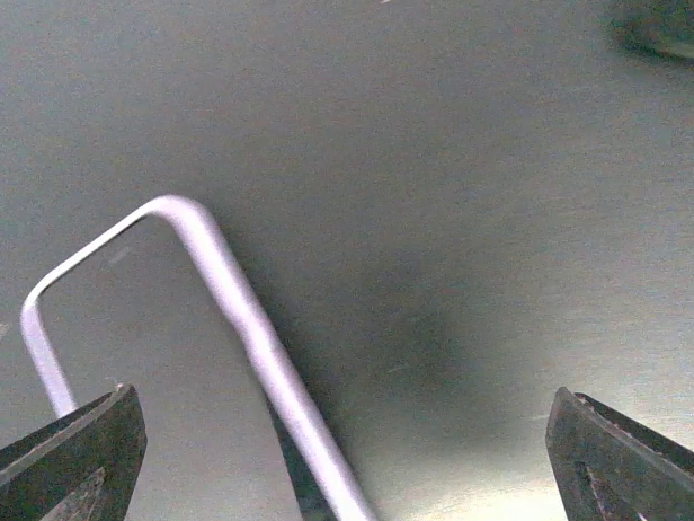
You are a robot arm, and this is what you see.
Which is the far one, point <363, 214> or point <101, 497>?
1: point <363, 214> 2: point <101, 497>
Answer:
1
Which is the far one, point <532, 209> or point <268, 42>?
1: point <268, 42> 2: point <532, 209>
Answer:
1
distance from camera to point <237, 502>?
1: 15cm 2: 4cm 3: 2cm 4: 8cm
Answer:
1
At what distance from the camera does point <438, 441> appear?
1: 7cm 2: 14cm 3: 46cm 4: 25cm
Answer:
2
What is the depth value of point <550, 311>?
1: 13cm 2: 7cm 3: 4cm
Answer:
1
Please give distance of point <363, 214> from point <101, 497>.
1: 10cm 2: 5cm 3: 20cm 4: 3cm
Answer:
1
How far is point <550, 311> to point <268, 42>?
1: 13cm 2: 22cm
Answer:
1
